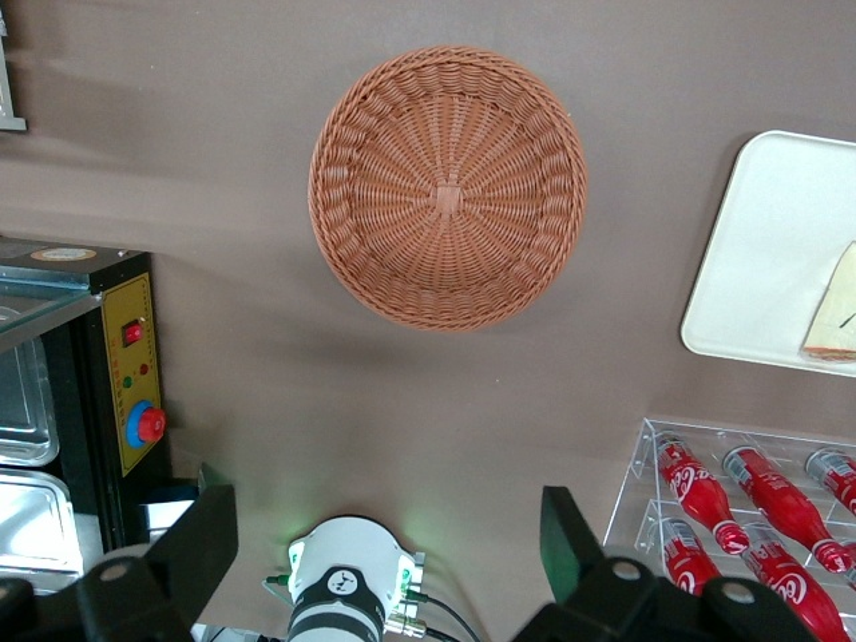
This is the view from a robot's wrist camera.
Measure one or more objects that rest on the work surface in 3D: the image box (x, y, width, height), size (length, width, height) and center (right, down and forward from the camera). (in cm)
round wicker basket: [309, 47, 278, 283], [28.4, 28.1, 5.7], [2.1, -13.7, 57.6] cm

